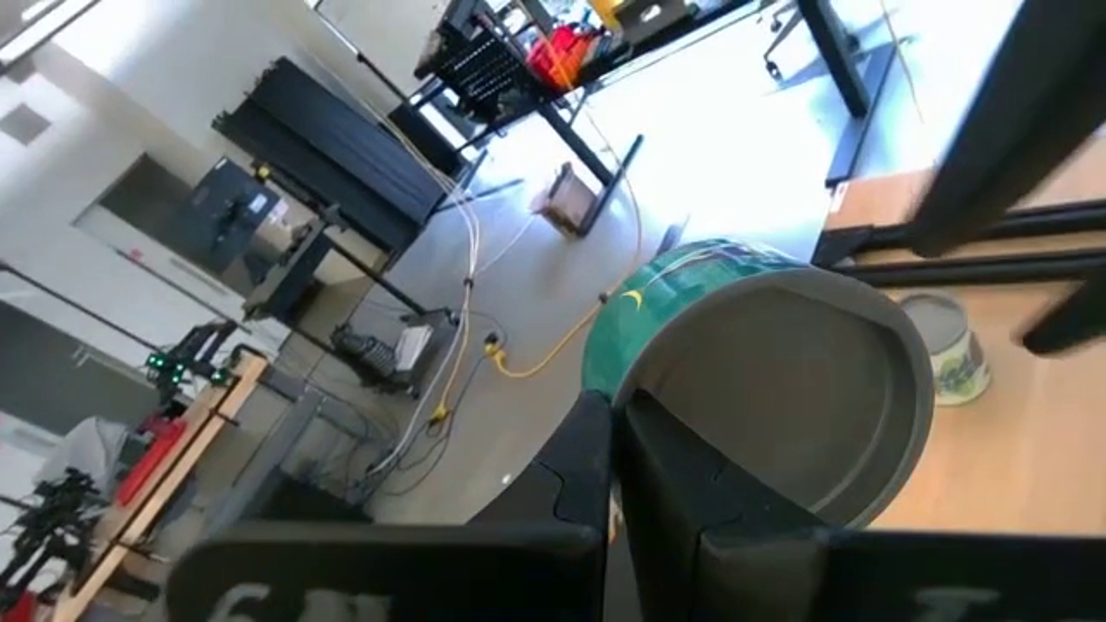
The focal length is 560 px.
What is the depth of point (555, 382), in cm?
239.5
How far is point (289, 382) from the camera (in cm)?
282.3
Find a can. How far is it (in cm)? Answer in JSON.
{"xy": [958, 361], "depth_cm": 44.3}
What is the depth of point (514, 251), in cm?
352.0
